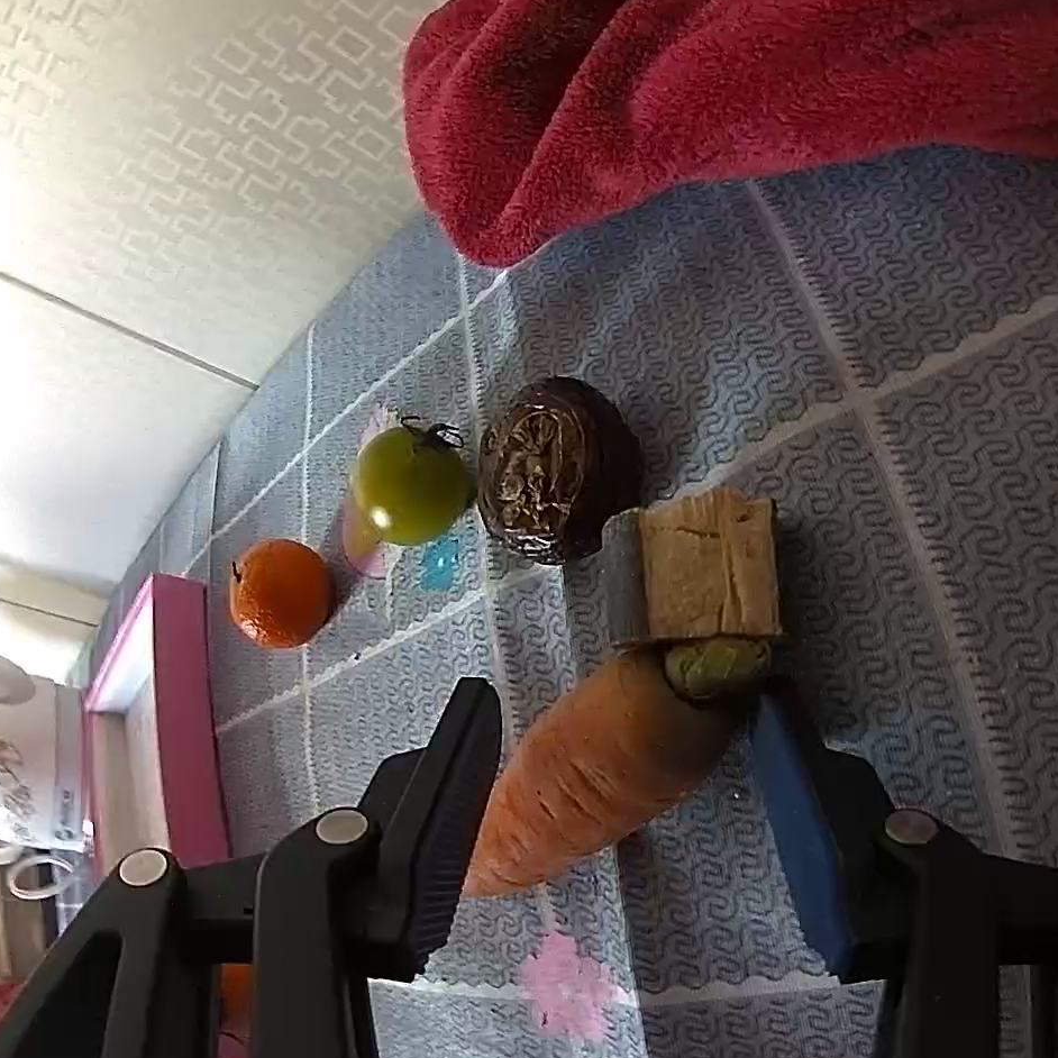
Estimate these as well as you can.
Prompt: If the photo were flipped horizontally, which side would the red towel seen at (921, 53) be on, left or right?
(1) left
(2) right
Response: (1)

Prompt: To slide the small beige block seen at (708, 575) toward the centre of the photo, which side of it should you push on, right or left?
(1) left
(2) right
Response: (2)

Prompt: To find the red towel seen at (921, 53) in a copy of this photo flipped top-to-bottom, should you look on the left or right?
(1) left
(2) right
Response: (2)

Prompt: Would light from a torch held at the green fruit seen at (412, 483) have to travel left or right across the picture to reach the carrot seen at (612, 766)?
(1) right
(2) left
Response: (1)

Prompt: If someone who confuses left with right were asked to point at the object on the right here, which would they point at, the carrot seen at (612, 766) or the green fruit seen at (412, 483)?
(1) the green fruit
(2) the carrot
Response: (1)

Prompt: Does a band rising from the image's bottom edge touch the carrot seen at (612, 766) before it touches the small beige block seen at (708, 575)?
(1) yes
(2) no
Response: (1)

